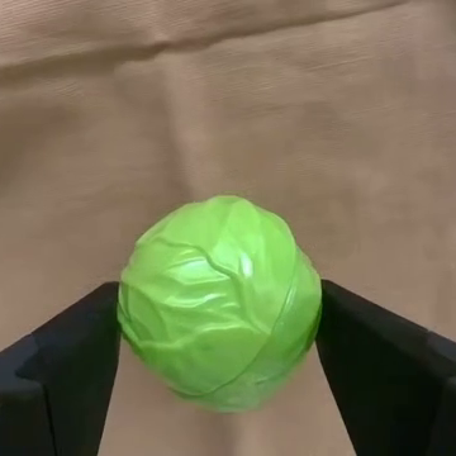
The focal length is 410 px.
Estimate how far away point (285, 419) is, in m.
0.15
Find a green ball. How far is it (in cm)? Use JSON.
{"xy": [221, 291], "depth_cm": 8.7}
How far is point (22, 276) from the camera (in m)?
0.13
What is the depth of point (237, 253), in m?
0.09
